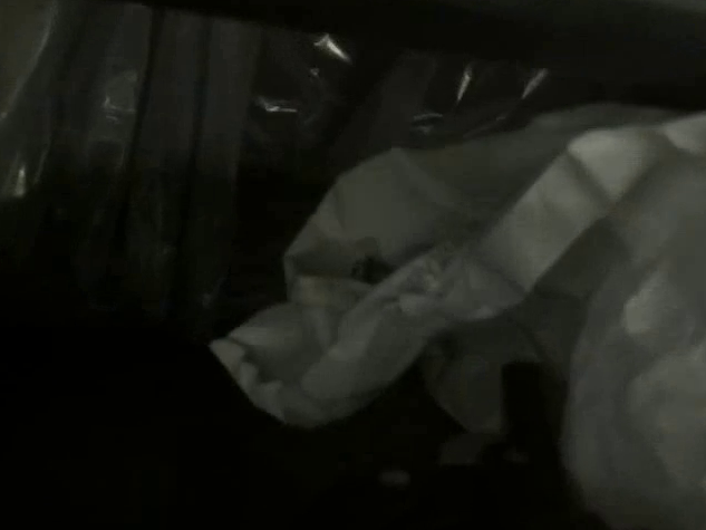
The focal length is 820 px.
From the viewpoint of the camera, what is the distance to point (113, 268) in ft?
1.441

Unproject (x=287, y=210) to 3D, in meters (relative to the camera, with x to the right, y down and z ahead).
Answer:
(-0.035, -0.030, 0.461)

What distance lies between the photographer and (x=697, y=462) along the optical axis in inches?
4.06

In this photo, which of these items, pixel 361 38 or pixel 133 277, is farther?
pixel 133 277

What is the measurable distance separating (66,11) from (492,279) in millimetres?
284

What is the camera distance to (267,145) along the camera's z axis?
46.4cm

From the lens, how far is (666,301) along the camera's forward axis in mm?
107

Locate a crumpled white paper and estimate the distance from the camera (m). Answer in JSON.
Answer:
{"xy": [698, 268], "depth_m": 0.105}

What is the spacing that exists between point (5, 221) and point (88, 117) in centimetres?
7.3

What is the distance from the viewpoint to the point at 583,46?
0.305ft

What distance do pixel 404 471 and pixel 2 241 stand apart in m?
0.301

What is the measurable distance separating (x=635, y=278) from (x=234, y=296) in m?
0.359

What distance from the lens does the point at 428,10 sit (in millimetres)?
89

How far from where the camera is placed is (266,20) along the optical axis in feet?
0.309

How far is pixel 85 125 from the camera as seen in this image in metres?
0.415

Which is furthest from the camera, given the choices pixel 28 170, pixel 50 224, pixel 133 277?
pixel 133 277

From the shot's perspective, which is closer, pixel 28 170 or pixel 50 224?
pixel 28 170

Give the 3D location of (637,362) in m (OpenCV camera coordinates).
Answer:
(0.039, 0.013, 0.108)
